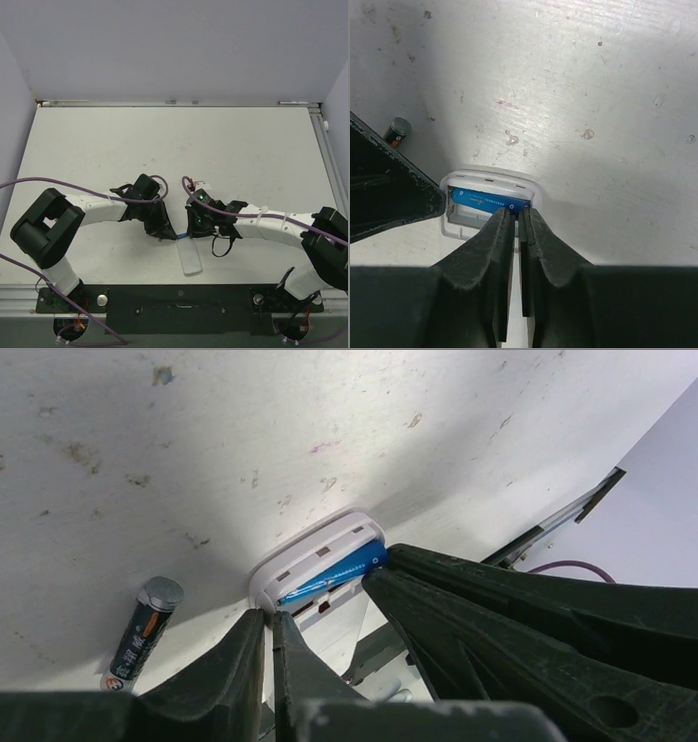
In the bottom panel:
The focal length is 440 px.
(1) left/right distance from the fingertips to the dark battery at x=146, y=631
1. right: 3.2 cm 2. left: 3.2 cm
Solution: 2
